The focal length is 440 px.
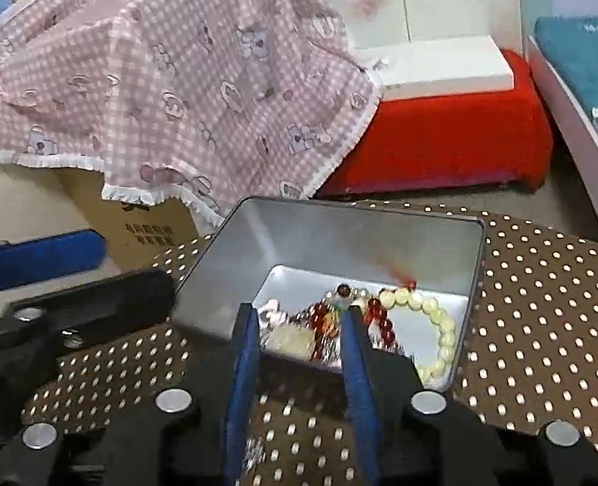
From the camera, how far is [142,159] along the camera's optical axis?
0.73m

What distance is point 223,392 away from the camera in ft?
0.28

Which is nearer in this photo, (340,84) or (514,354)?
(514,354)

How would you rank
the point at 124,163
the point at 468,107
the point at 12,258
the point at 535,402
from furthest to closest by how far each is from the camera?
the point at 468,107, the point at 124,163, the point at 535,402, the point at 12,258

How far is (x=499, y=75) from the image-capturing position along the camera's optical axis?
101.9 cm

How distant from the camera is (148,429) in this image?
0.228 feet

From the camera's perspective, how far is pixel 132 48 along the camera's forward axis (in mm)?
651

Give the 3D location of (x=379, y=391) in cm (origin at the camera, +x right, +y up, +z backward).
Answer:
(1.7, -3.1, -8.8)

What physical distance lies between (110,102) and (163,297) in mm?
671

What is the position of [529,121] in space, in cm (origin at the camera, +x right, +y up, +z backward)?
(62.6, 31.9, -105.6)

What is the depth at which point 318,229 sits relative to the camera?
261 mm

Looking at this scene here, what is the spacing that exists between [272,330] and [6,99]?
91.5 cm

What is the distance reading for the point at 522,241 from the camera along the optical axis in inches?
10.65

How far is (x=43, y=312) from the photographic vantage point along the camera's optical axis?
4.04 inches

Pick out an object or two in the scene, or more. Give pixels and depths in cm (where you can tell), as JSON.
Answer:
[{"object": "pink checked cloth", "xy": [169, 63], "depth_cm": 72.5}, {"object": "open silver tin", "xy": [299, 229], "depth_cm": 26.9}, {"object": "red stool", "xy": [442, 128], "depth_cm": 112.2}, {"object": "round brown polka-dot table", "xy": [586, 387], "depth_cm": 19.1}, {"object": "cream bead bracelet", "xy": [442, 322]}]

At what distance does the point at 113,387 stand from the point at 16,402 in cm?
21.1

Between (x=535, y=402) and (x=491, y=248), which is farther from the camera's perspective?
(x=491, y=248)

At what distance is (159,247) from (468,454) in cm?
109.0
